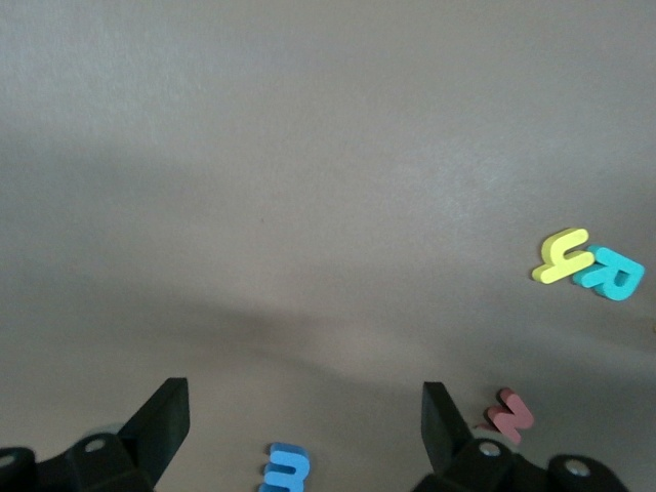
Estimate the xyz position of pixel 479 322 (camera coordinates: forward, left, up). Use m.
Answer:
(0.232, -0.087, -0.042)

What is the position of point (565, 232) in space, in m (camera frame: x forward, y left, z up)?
(0.226, -0.134, 0.010)

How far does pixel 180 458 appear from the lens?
0.23m

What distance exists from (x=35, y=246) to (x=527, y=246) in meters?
0.27

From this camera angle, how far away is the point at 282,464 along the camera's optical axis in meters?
0.23

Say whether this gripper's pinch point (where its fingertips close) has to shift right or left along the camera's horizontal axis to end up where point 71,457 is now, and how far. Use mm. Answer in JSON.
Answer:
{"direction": "left", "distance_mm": 55}

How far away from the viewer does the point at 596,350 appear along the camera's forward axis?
0.24m

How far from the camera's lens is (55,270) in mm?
204

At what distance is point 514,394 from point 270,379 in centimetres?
14.4

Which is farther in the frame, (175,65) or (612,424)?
(612,424)

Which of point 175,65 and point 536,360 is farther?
point 536,360

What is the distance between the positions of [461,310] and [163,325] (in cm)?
16.7

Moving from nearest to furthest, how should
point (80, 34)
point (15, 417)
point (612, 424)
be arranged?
point (80, 34) < point (15, 417) < point (612, 424)

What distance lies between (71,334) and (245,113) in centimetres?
14.9

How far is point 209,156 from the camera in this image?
0.665 ft

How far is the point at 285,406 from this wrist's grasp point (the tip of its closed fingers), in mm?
72

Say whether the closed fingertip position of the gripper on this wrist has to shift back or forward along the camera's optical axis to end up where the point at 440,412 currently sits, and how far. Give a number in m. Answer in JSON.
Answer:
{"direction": "back", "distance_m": 0.039}

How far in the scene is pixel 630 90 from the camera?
22.0 centimetres

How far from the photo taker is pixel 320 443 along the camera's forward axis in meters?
0.23

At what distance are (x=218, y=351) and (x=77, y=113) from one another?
0.14 m

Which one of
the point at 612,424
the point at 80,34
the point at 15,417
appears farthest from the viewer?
the point at 612,424

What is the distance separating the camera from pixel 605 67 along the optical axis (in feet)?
0.71

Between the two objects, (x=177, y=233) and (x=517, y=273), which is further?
(x=517, y=273)

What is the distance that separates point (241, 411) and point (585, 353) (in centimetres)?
21.1

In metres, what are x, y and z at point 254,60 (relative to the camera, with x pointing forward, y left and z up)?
(0.198, 0.038, 0.095)

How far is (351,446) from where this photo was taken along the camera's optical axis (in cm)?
23.6

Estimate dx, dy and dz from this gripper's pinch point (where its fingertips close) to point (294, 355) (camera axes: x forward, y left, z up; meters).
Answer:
(0.060, 0.010, 0.003)
